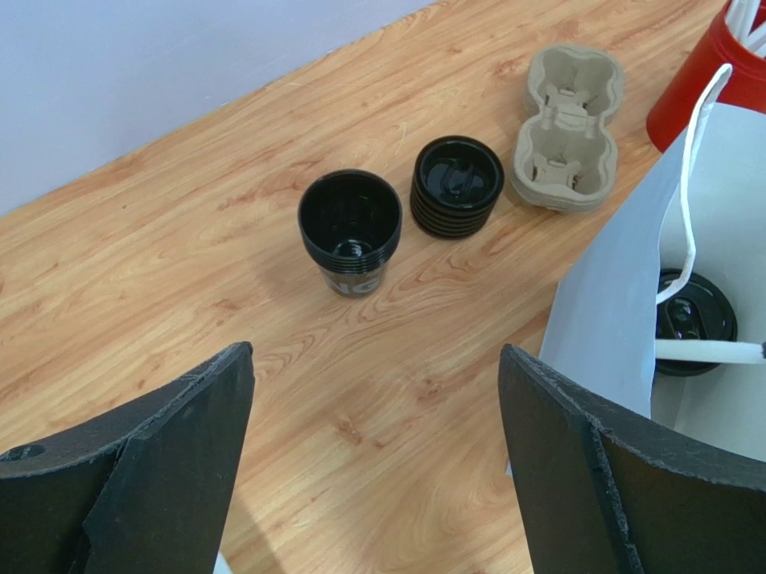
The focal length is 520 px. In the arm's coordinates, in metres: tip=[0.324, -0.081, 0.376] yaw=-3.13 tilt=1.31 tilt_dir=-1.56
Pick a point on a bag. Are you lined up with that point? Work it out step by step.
Bag: at (749, 242)
Spot straight below the gripper: (384, 481)
Gap right in the picture ≈ 0.273 m
Gap up in the picture ≈ 0.153 m
Picture right, in the arm's axes = (cos(yaw), sin(yaw)) = (cos(-3.13), sin(-3.13)) = (-1.000, -0.012)
Picture up, in the arm's axes = (-sin(yaw), cos(yaw)) = (0.012, -1.000)
Move = gap right · picture right + gap up · picture up = 0.273 · (-1.000, -0.012) + 0.153 · (0.012, -1.000) = (-0.271, -0.156) m
Target = tip + move = (0.324, -0.081) + (-0.271, -0.156) = (0.053, -0.237) m
Length of the move = √((-0.271)² + (-0.156)²) = 0.313 m
Lined up (within 0.02 m)? 0.313 ≥ 0.02, so no
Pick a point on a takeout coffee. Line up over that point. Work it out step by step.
Takeout coffee: at (692, 319)
Spot straight below the gripper: (384, 481)
Gap right in the picture ≈ 0.248 m
Gap up in the picture ≈ 0.113 m
Picture right, in the arm's axes = (cos(yaw), sin(yaw)) = (cos(-3.13), sin(-3.13)) = (-1.000, -0.012)
Picture up, in the arm's axes = (-sin(yaw), cos(yaw)) = (0.012, -1.000)
Move = gap right · picture right + gap up · picture up = 0.248 · (-1.000, -0.012) + 0.113 · (0.012, -1.000) = (-0.247, -0.116) m
Target = tip + move = (0.324, -0.081) + (-0.247, -0.116) = (0.077, -0.197) m
Length of the move = √((-0.247)² + (-0.116)²) = 0.273 m
Lined up before moving (within 0.02 m)? 0.273 ≥ 0.02, so no
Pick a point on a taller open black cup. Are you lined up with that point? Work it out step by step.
Taller open black cup: at (349, 230)
Spot straight below the gripper: (384, 481)
Gap right in the picture ≈ -0.035 m
Gap up in the picture ≈ 0.231 m
Picture right, in the arm's axes = (cos(yaw), sin(yaw)) = (cos(-3.13), sin(-3.13)) = (-1.000, -0.012)
Picture up, in the arm's axes = (-sin(yaw), cos(yaw)) = (0.012, -1.000)
Move = gap right · picture right + gap up · picture up = -0.035 · (-1.000, -0.012) + 0.231 · (0.012, -1.000) = (0.038, -0.231) m
Target = tip + move = (0.324, -0.081) + (0.038, -0.231) = (0.362, -0.312) m
Length of the move = √(0.038² + (-0.231)²) = 0.234 m
Lined up (within 0.02 m)? 0.234 ≥ 0.02, so no
